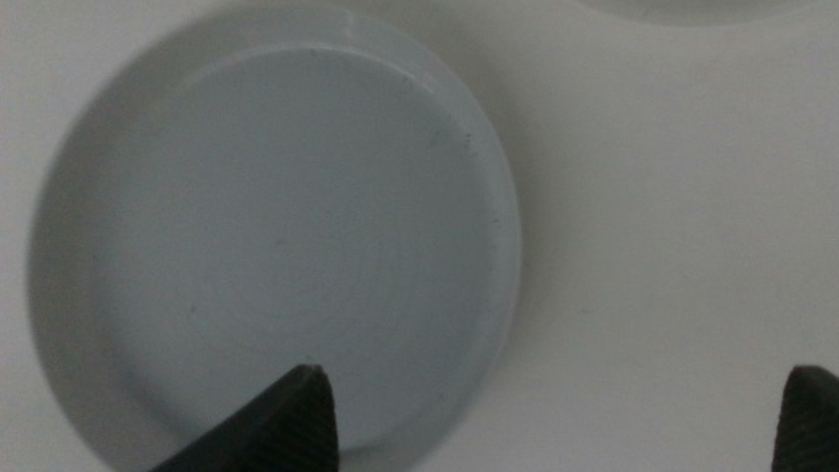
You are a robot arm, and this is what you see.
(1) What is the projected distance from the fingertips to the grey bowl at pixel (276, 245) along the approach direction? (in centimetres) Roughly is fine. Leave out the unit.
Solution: 15
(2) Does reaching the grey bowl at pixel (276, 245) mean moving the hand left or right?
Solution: left
